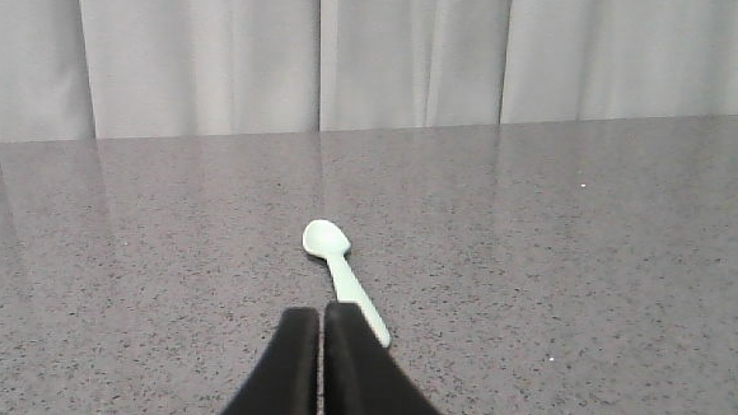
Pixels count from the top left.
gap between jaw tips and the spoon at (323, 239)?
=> 329 millimeters.
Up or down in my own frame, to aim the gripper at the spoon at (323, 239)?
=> Down.
